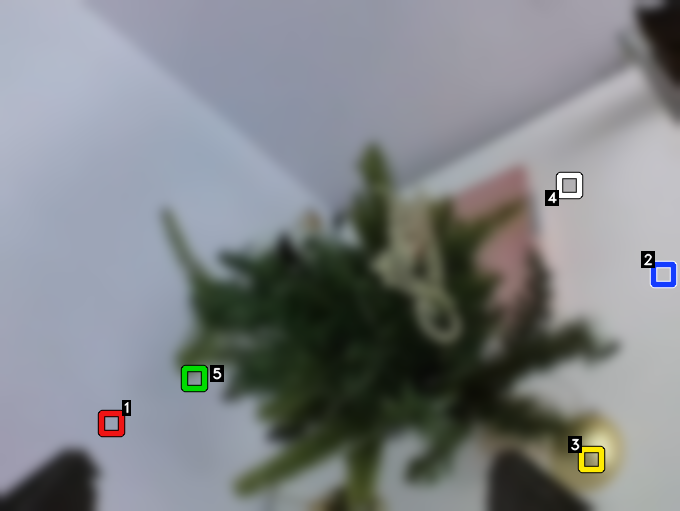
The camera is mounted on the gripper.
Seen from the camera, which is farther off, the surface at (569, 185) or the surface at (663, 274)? surface at (569, 185)
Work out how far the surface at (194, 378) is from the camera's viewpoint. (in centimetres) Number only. 68.4
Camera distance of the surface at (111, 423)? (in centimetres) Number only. 55.8
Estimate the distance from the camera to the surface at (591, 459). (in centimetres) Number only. 26.9
